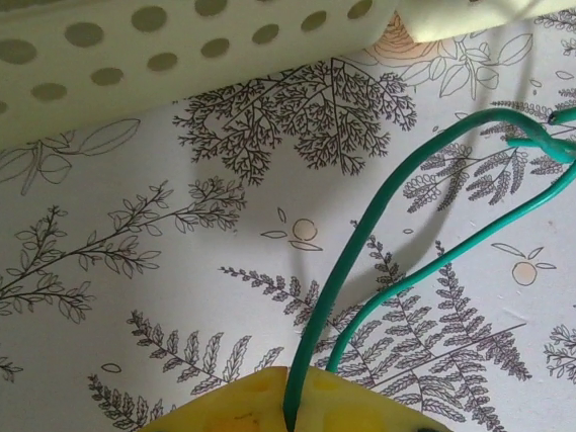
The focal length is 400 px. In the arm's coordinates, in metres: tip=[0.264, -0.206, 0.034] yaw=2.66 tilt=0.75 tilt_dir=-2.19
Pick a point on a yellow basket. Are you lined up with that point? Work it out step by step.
Yellow basket: at (49, 68)
Going straight down, the gripper lands at: (283, 383)
Offset right in the image ≈ -0.058 m
Offset up in the image ≈ 0.071 m
Image right, in the arm's axes = (cos(yaw), sin(yaw)) = (cos(2.66), sin(2.66)) = (-0.886, 0.463)
Image up, in the arm's axes = (-sin(yaw), cos(yaw)) = (-0.463, -0.886)
Move = offset right × image right + offset up × image up = -0.058 × (-0.886, 0.463) + 0.071 × (-0.463, -0.886) = (0.019, -0.090) m
New position = tip + move = (0.264, -0.206) + (0.019, -0.090) = (0.283, -0.296) m
Length of the move = √(0.019² + (-0.090)²) = 0.092 m
Lined up (within 0.02 m)? 0.092 ≥ 0.02, so no
